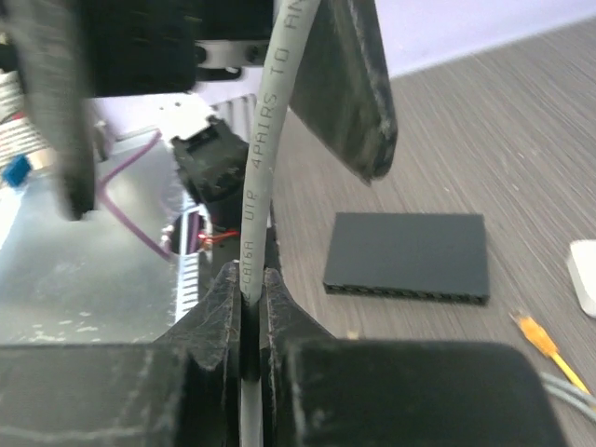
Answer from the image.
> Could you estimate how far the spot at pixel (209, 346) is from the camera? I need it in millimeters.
~73 millimeters
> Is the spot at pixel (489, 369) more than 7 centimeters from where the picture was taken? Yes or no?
No
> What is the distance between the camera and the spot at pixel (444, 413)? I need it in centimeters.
~3.2 centimeters
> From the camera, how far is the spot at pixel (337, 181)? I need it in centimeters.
~55.9 centimeters
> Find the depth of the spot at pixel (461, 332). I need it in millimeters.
~391 millimeters
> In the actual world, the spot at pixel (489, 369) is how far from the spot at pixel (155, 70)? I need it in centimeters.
~13.3 centimeters
